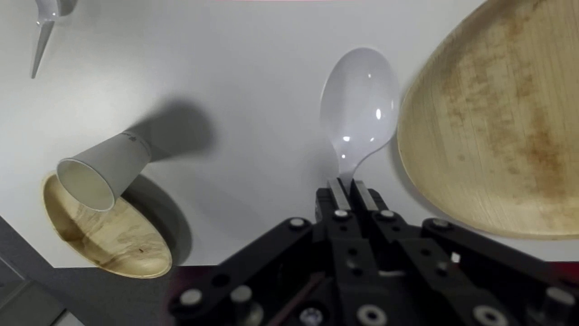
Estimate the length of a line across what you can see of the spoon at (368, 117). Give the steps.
True size ≈ 4.1 cm
Opposite edges: (320, 117), (397, 117)
Size in pixels = 397 - 320 = 77 px
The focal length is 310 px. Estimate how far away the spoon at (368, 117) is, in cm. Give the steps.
Distance from the camera = focal length · true size / size in pixels = 310 · 4.1 / 77 = 16.5 cm
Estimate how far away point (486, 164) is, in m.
0.305
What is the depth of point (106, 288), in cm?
247.0
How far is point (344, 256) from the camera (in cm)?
9.2
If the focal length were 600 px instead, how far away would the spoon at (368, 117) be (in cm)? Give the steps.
Distance from the camera = focal length · true size / size in pixels = 600 · 4.1 / 77 = 31.9 cm
